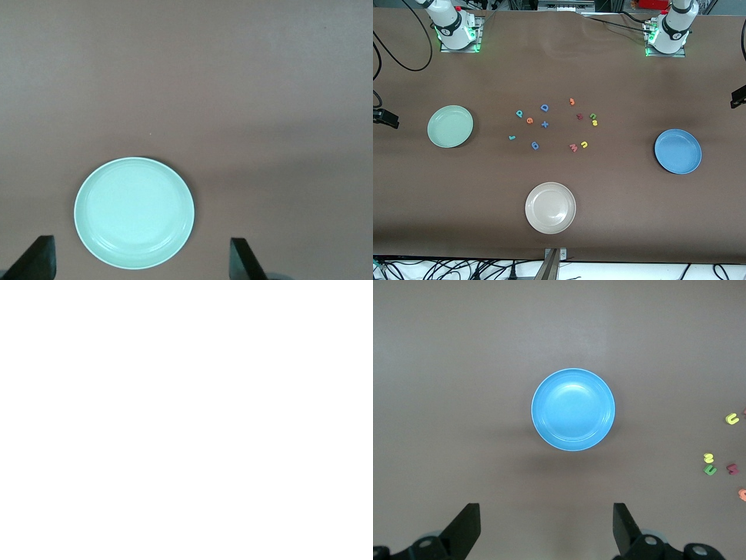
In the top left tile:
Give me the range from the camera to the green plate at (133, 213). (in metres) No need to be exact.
0.51 m

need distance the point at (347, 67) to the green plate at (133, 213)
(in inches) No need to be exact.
17 in

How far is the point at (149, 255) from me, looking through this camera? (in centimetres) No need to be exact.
52 cm

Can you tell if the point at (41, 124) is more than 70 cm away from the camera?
No

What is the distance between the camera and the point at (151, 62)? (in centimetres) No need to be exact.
47 cm

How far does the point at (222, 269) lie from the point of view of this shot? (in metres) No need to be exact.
0.55 m

